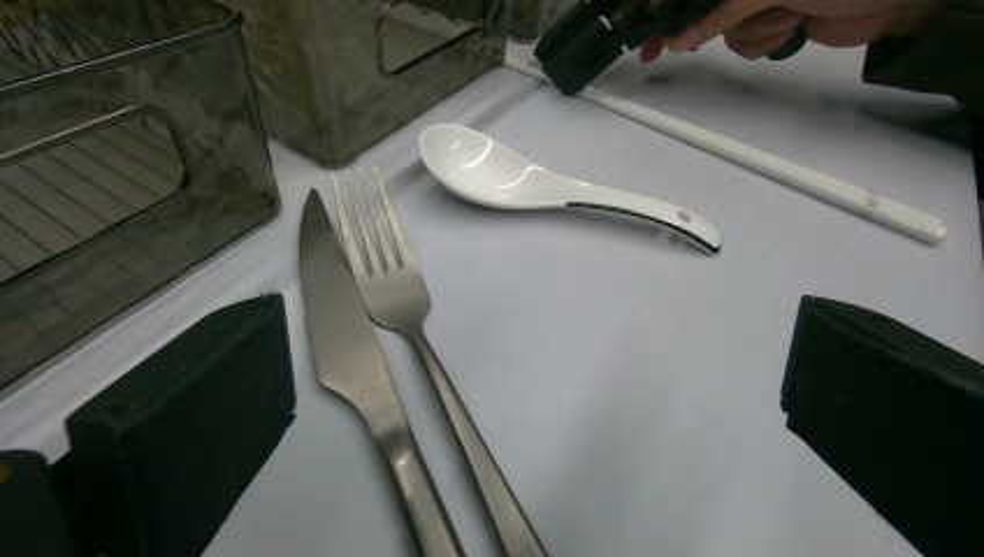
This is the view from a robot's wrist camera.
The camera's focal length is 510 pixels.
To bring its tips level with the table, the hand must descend 57 mm.
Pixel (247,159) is 29 mm above the table.
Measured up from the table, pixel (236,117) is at 46 mm.
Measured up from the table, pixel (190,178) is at 34 mm.
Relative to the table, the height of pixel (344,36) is 56 mm.
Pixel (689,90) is 0 mm above the table.
